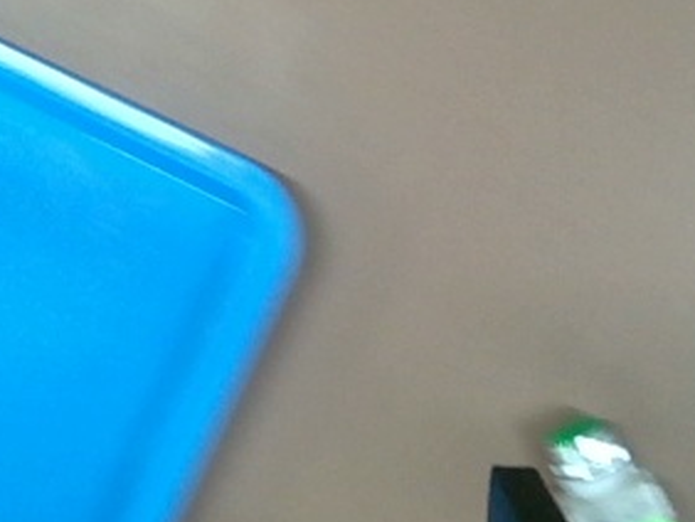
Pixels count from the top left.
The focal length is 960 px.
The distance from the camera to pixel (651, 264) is 43.8 centimeters.
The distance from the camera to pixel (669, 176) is 43.4 centimeters.
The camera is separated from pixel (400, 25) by 43.4 centimeters.
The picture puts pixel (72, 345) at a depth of 45.8 centimeters.
